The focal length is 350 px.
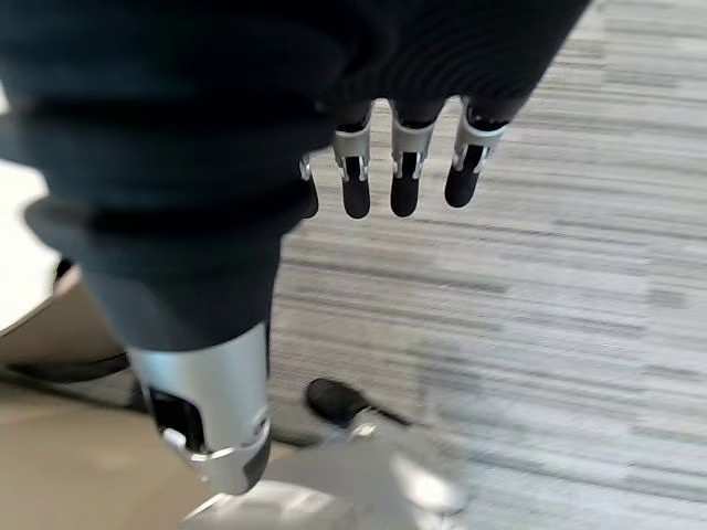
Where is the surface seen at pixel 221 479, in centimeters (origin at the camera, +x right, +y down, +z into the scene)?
(-3.0, 5.2, 9.2)

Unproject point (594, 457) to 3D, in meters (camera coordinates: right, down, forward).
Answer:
(0.383, 0.262, 0.518)

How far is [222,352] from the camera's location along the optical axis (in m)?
0.075

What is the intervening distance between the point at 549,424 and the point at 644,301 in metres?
0.249

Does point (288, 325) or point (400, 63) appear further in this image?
point (288, 325)

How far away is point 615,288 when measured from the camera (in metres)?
0.565

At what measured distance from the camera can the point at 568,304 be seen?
0.568 metres

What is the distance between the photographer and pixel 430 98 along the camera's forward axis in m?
0.070

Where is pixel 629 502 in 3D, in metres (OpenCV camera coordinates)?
(0.424, 0.322, 0.501)

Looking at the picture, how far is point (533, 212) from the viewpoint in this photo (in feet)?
2.004

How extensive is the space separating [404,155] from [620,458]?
0.615 metres

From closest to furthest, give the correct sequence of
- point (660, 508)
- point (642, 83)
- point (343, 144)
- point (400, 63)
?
point (400, 63) → point (343, 144) → point (660, 508) → point (642, 83)

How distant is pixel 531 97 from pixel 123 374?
913 mm

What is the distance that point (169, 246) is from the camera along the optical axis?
2.24 inches

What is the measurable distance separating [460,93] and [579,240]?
646 mm

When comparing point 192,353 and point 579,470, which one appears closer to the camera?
point 192,353

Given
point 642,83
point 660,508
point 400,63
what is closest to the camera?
point 400,63

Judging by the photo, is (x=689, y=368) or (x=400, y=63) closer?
(x=400, y=63)

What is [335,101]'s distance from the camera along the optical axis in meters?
0.063

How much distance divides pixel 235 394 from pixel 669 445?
2.306 feet

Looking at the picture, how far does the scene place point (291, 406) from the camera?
1.904ft

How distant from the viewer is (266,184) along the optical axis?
2.43 inches

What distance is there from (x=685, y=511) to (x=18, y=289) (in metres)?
0.900
